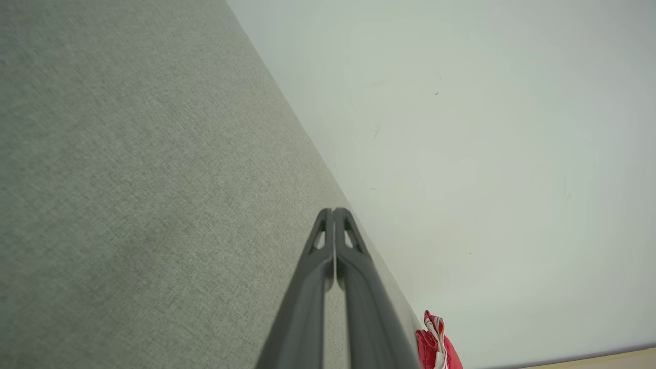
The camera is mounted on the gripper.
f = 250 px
If you measured from the camera, would the surface at (165, 151) or the surface at (242, 62) be closer?
=> surface at (165, 151)
Which sits in front relative to the camera, the surface at (182, 169) or the surface at (164, 284)?
=> surface at (164, 284)
Could you estimate how far the surface at (191, 202) is from the camera? Use centimetres. Round it. Number only.
=> 16
From the camera's point of view, which is nearer: the surface at (198, 354) or the surface at (74, 189)?
=> surface at (74, 189)
